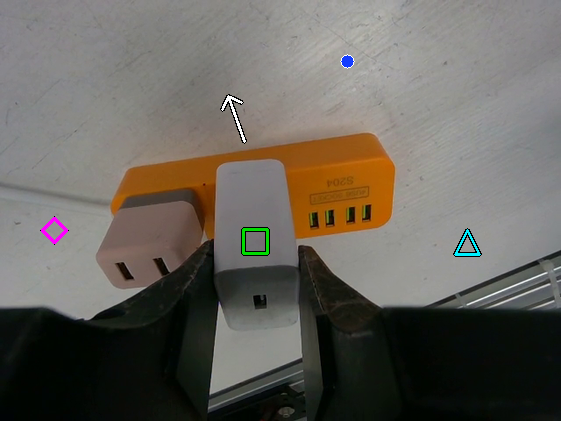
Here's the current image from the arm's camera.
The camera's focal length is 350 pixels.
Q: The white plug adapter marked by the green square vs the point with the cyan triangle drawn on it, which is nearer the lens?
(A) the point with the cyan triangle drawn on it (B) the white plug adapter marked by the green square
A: B
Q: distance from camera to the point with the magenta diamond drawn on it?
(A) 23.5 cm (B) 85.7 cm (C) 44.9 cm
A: A
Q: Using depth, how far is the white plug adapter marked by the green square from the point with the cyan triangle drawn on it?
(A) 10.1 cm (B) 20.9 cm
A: B
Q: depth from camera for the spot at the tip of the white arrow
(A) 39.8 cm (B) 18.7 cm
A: B
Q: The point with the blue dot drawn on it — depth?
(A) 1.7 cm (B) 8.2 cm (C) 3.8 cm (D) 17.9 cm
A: D
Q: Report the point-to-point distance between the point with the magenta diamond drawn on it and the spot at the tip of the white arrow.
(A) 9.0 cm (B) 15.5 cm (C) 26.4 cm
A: B
